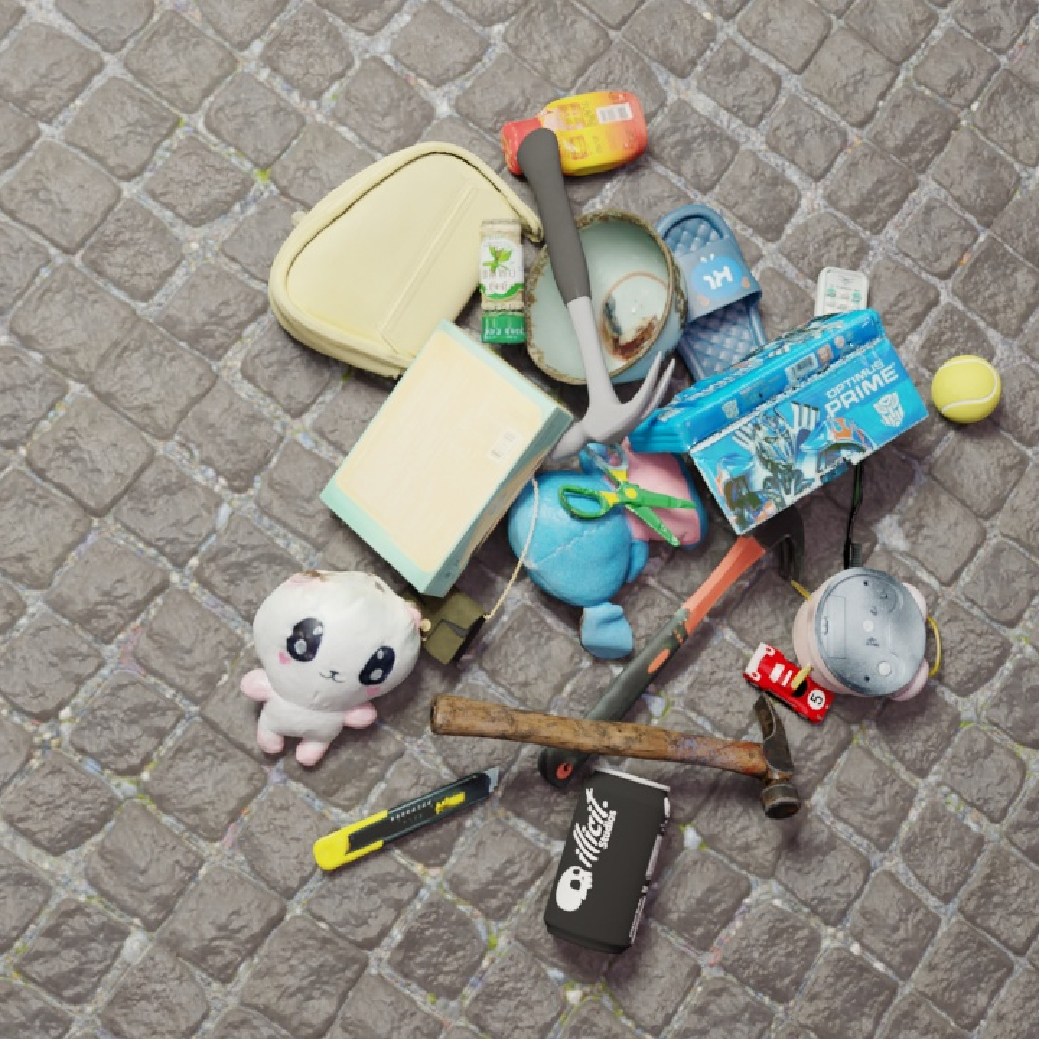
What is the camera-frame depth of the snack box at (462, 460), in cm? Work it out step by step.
Opposite edges: (511, 365), (376, 553)
Real span parallel to the image plane ≈ 19.7 cm
Apparent span = √((511 - 376)² + (553 - 365)²) = 231 px
Focal length ≈ 1320 px
Distance from the camera = focal length × real span / apparent span = 1320 × 19.7 / 231 = 112.6 cm
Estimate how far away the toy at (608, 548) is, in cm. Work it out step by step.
Opposite edges: (514, 500), (633, 650)
Real span parallel to the image plane ≈ 17.2 cm
Apparent span = √((633 - 514)² + (650 - 500)²) = 191 px
Distance from the camera = focal length × real span / apparent span = 1320 × 17.2 / 191 = 118.9 cm
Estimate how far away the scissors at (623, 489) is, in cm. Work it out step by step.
Opposite edges: (561, 488), (702, 530)
Real span parallel to the image plane ≈ 12.7 cm
Apparent span = √((702 - 561)² + (530 - 488)²) = 147 px
Distance from the camera = focal length × real span / apparent span = 1320 × 12.7 / 147 = 114.0 cm
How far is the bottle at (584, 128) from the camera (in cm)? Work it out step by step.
Opposite edges: (502, 151), (645, 122)
Real span parallel to the image plane ≈ 13.8 cm
Apparent span = √((645 - 502)² + (151 - 122)²) = 146 px
Distance from the camera = focal length × real span / apparent span = 1320 × 13.8 / 146 = 124.8 cm
